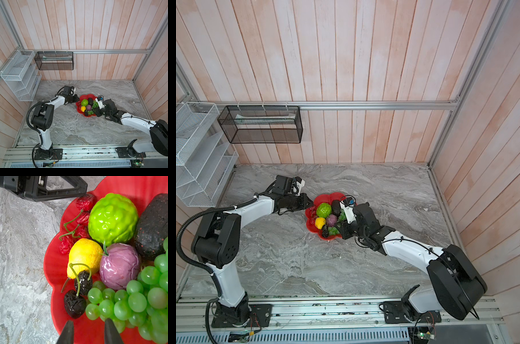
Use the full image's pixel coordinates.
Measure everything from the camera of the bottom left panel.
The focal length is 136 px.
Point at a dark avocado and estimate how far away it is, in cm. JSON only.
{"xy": [159, 225], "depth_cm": 15.5}
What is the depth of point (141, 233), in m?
0.163
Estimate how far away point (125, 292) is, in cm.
15.8
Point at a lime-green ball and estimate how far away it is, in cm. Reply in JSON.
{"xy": [112, 218], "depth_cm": 16.7}
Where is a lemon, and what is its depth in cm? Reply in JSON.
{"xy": [84, 254], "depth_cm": 18.7}
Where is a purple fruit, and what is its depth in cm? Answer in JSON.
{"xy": [119, 269], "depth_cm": 15.9}
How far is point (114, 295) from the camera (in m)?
0.166
